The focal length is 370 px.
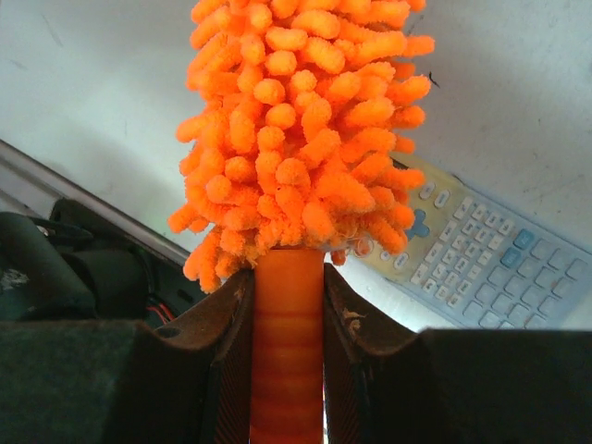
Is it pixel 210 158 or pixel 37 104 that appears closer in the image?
pixel 210 158

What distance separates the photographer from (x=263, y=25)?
115mm

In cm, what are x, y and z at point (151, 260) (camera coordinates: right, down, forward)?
(-11.7, 2.8, 29.7)

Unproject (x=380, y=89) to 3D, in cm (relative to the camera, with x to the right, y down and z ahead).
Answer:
(2.6, -4.2, 11.1)

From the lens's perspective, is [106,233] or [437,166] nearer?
[437,166]

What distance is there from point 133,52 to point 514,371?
35.5 cm

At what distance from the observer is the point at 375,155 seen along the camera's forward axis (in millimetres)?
112

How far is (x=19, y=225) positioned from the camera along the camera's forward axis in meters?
0.20

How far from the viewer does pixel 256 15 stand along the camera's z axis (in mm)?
115

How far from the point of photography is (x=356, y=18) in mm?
121

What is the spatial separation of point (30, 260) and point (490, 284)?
0.855ft

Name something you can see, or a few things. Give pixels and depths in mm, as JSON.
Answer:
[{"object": "calculator", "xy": [481, 259], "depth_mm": 220}]

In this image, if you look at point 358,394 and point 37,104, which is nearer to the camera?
point 358,394

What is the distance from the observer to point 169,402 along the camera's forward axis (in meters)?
0.05

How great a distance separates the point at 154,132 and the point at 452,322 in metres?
0.27

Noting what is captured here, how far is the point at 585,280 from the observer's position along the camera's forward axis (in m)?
0.21

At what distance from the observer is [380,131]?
0.11m

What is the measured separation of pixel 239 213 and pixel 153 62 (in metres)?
0.26
